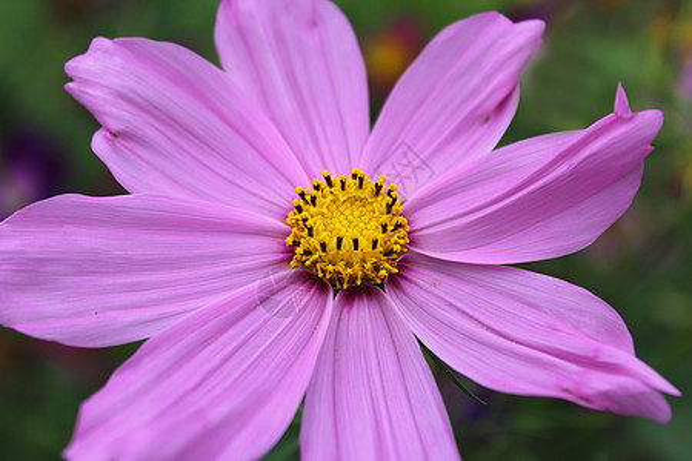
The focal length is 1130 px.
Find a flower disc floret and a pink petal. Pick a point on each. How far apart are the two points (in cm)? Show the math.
Flower disc floret: pixel (348, 229), depth ≈ 13.6 cm
Pink petal: pixel (526, 335), depth ≈ 12.2 cm
Difference in the image plane ≈ 2.2 cm
Depth difference = 13.6 − 12.2 = 1.4 cm
Straight-line distance = √(difference in the image plane² + depth difference²) = √(2.2² + 1.4²) = 2.6 cm
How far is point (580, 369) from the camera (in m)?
0.12
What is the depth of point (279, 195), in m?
0.14
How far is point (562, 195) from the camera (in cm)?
12.7
